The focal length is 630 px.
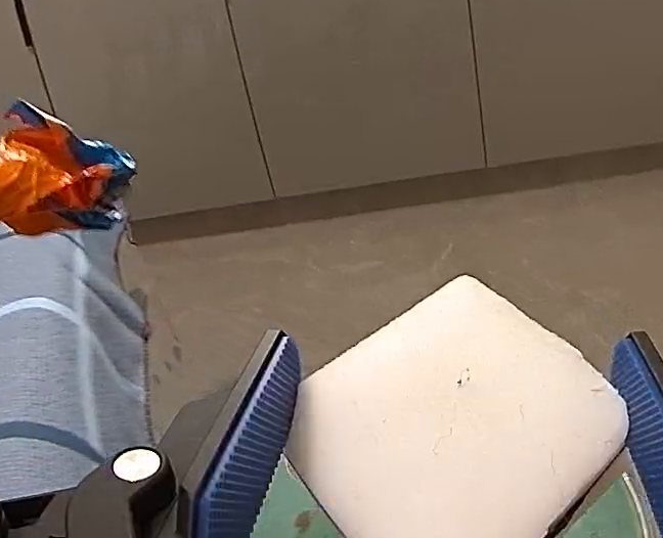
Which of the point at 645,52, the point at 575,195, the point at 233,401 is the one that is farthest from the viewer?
the point at 575,195

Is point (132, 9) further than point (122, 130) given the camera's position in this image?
No

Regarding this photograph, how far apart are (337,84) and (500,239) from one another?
412 millimetres

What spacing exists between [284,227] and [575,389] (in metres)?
1.222

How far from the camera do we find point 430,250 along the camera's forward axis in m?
1.147

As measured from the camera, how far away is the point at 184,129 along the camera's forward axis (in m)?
1.187

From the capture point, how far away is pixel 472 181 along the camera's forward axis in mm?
1210

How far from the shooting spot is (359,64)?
42.71 inches

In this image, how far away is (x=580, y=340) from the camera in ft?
2.892

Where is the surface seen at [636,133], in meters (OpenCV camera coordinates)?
(0.595, -0.260, 1.115)

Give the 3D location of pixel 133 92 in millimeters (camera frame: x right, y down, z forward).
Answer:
(-392, -325, 1149)

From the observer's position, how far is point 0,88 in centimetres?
116.0

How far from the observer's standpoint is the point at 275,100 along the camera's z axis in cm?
113.7

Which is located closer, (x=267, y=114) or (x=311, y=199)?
(x=267, y=114)

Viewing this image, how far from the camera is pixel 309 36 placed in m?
1.060

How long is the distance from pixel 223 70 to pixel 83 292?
32.20 inches

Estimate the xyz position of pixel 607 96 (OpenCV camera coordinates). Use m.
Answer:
(0.514, -0.321, 1.076)

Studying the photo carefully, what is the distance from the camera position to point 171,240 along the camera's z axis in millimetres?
1373

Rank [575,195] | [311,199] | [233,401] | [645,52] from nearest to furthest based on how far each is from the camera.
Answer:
[233,401], [645,52], [575,195], [311,199]

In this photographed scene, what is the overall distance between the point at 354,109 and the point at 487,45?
270 millimetres

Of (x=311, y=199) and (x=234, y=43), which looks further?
(x=311, y=199)

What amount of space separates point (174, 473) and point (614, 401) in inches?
3.00

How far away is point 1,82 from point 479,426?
1331 mm
